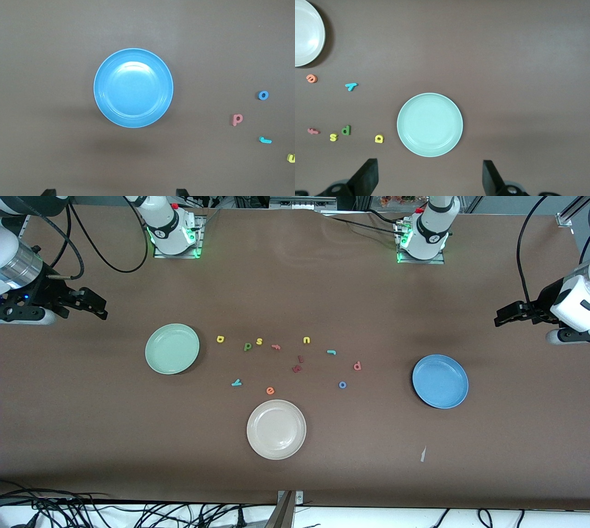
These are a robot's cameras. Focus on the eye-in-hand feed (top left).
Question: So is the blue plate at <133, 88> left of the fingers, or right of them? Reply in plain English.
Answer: The lateral correction needed for the blue plate at <133, 88> is to the right.

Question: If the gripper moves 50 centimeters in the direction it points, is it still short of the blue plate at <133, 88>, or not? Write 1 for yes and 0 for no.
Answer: 0

